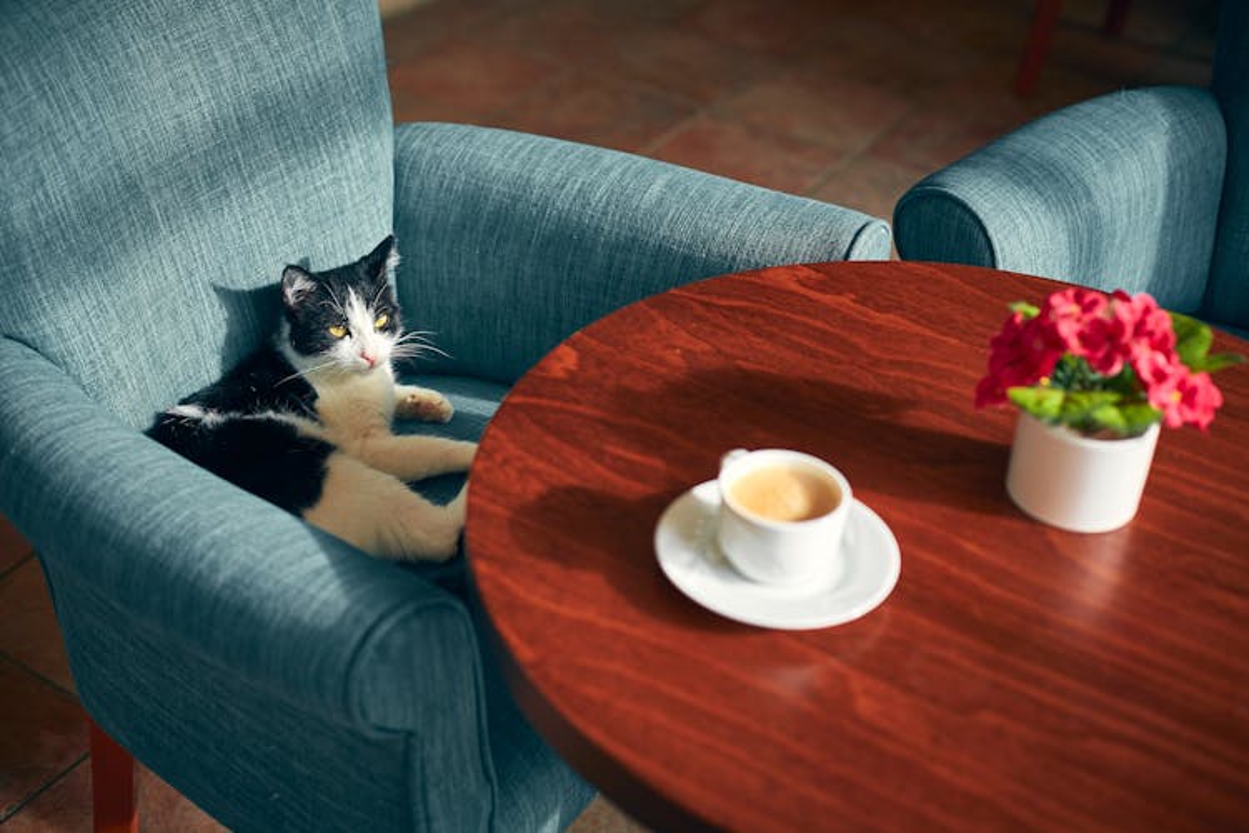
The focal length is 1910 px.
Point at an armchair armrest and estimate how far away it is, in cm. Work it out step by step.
Pixel: (575, 237)
Edges: (402, 244), (885, 224)
Size in the image = √((885 − 402)² + (244 − 224)²) = 483 px
Actual size ≈ 40.3 cm
Depth = focal length × actual size / size in the image = 1910 × 40.3 / 483 = 159.4 cm
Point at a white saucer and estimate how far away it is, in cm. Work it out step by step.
Pixel: (766, 600)
Edges: (655, 550), (893, 587)
Size in the image = √((893 − 655)² + (587 − 550)²) = 241 px
Actual size ≈ 14.8 cm
Depth = focal length × actual size / size in the image = 1910 × 14.8 / 241 = 117.3 cm
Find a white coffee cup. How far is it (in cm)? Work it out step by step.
Pixel: (781, 515)
Edges: (738, 450), (825, 578)
Size in the image = √((825 − 738)² + (578 − 450)²) = 155 px
Actual size ≈ 9.4 cm
Depth = focal length × actual size / size in the image = 1910 × 9.4 / 155 = 115.8 cm
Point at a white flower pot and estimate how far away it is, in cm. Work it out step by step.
Pixel: (1078, 475)
Edges: (1008, 468), (1144, 483)
Size in the image = √((1144 − 1008)² + (483 − 468)²) = 137 px
Actual size ≈ 8.7 cm
Depth = focal length × actual size / size in the image = 1910 × 8.7 / 137 = 121.3 cm
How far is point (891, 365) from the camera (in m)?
1.366
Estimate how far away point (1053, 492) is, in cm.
121.2
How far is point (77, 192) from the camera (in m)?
1.382
